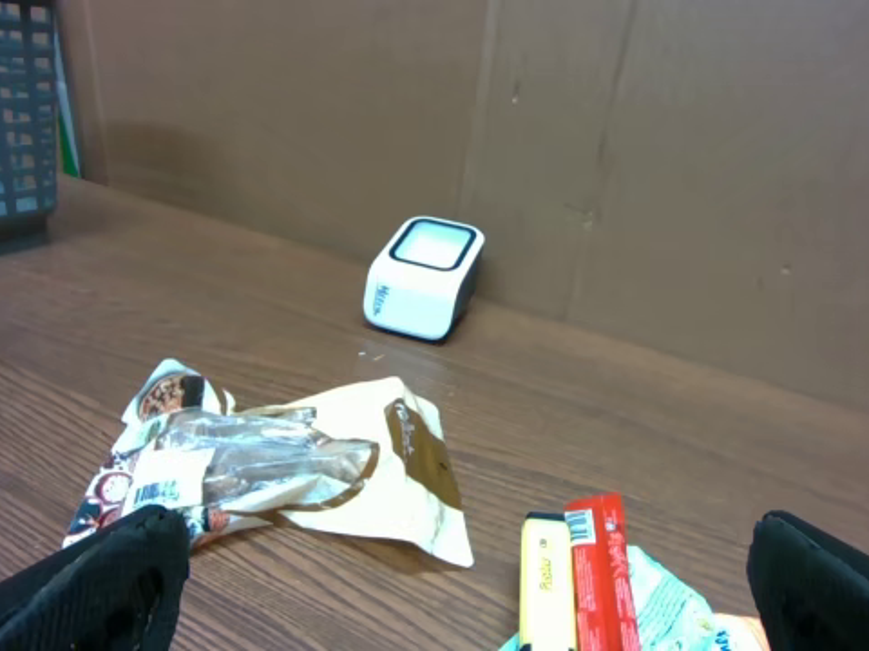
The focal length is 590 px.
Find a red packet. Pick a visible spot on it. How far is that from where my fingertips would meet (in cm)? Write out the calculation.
Where the fingertips would meet: at (469, 538), depth ≈ 9.5 cm
Red packet: at (594, 514), depth ≈ 32.7 cm
Ahead = object depth − fingertip depth = 32.7 − 9.5 = 23.2 cm
Right of the fingertips ≈ 6.9 cm
Down from the fingertips ≈ 7.2 cm
Distance = √(ahead² + right² + down²) = √(23.2² + 6.9² + 7.2²) = 25.3 cm
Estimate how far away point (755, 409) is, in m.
0.533
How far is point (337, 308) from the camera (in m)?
0.612
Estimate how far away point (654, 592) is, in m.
0.281
